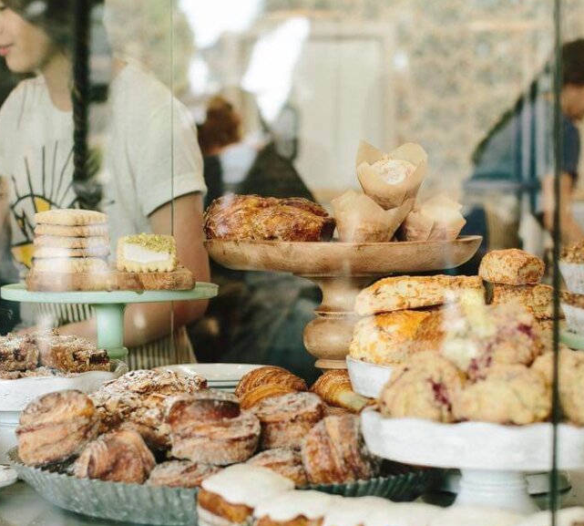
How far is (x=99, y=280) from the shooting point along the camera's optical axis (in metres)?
1.77

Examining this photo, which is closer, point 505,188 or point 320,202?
point 505,188

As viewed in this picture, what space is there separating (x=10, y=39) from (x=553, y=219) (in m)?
1.23

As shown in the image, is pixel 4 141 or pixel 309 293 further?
pixel 4 141

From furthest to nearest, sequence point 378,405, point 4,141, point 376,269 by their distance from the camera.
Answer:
point 4,141 → point 376,269 → point 378,405

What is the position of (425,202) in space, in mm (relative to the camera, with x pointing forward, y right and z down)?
(1581, 169, -76)

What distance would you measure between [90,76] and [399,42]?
0.59 m

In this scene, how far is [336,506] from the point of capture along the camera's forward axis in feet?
3.81

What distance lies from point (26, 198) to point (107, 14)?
1.28 feet

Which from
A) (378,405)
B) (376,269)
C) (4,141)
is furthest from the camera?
(4,141)

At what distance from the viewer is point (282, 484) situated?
1.24 meters

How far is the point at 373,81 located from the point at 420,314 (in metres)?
0.48

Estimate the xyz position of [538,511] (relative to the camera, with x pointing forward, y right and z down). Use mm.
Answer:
(1171, 234, 235)

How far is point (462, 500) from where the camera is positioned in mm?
1207

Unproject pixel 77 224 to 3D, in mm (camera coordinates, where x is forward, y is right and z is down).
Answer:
(1838, -320, -57)

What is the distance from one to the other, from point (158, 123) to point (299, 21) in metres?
0.29

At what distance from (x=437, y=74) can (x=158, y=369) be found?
0.53 meters

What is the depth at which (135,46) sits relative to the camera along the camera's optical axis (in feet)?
6.92

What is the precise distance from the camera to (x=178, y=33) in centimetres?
206

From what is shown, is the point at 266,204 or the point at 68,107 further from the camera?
the point at 68,107

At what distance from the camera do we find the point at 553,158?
1.09 metres

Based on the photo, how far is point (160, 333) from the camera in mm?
1832

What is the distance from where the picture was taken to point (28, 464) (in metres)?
1.39
